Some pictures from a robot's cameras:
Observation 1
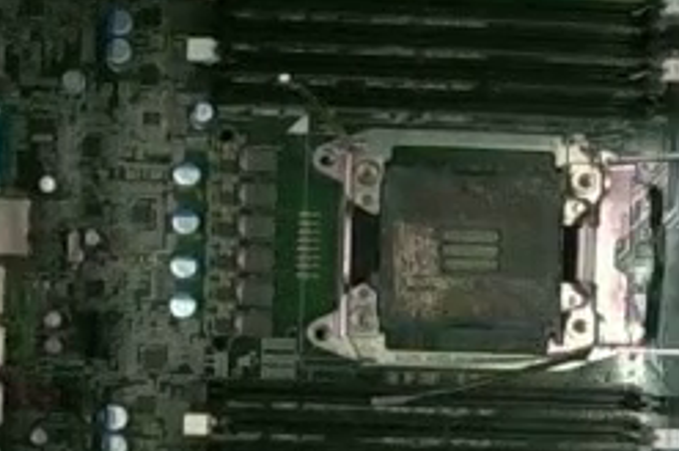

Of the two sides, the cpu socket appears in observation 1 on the right.
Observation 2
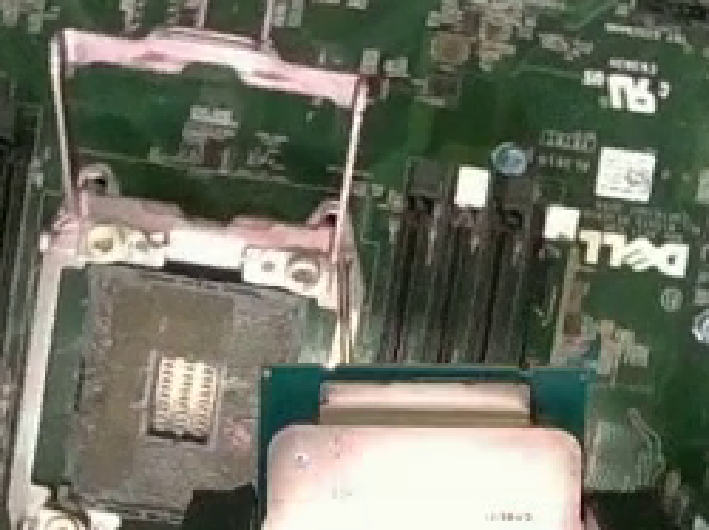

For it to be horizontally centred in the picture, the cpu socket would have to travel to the right.
